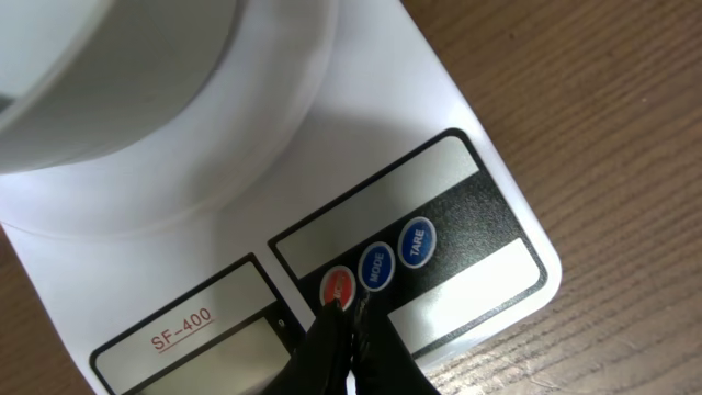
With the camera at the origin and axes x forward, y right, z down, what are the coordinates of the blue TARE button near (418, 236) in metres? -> (0.107, 0.019, 0.011)
